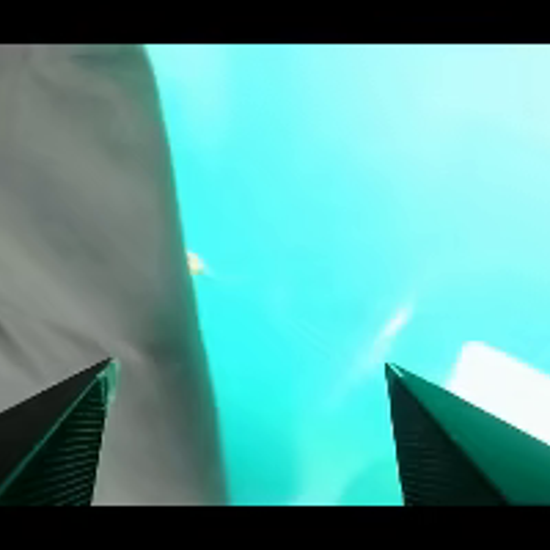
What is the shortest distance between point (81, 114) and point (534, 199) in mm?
133

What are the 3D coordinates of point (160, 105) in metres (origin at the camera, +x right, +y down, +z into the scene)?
(-0.032, -0.048, 0.180)

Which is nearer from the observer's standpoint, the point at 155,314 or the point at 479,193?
the point at 479,193

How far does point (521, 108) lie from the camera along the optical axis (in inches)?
5.23

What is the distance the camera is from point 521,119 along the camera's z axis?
133 mm

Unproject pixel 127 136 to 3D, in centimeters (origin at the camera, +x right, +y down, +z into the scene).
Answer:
(-4.4, -4.2, 19.0)

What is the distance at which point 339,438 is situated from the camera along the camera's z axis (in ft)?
0.624

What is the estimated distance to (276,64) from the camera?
0.158 m

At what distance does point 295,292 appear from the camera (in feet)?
0.589

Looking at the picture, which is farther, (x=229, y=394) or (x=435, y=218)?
(x=229, y=394)

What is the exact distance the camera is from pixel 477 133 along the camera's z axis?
139 mm

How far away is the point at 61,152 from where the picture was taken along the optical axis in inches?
8.14

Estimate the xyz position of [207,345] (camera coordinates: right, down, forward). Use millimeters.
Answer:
(-22, 23, 207)

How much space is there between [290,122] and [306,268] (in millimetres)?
39

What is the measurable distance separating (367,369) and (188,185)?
0.074 meters

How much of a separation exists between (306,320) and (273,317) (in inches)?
0.44

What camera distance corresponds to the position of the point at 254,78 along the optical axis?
0.533ft

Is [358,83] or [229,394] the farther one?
[229,394]

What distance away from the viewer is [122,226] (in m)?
0.206

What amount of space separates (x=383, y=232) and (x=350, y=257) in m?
0.012

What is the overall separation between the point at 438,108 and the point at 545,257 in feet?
0.130
